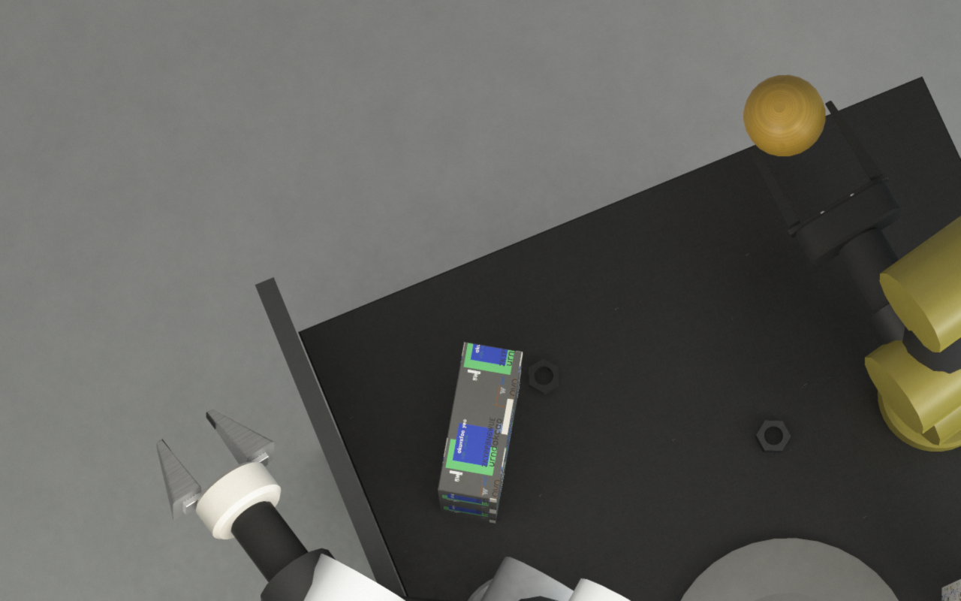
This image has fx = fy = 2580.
From the lens, the nut at x=780, y=429 is about 2.75 m away.
The depth of the box at x=480, y=432 is 2.54 m.
From the viewpoint of this photo, point x=851, y=84 is 3.74 m away.
The depth of point x=690, y=243 is 2.80 m.
Straight-line distance, the nut at x=780, y=429 to the box at x=480, y=432: 0.38 m.
Straight-line distance, point x=851, y=84 to point x=506, y=351: 1.34 m.
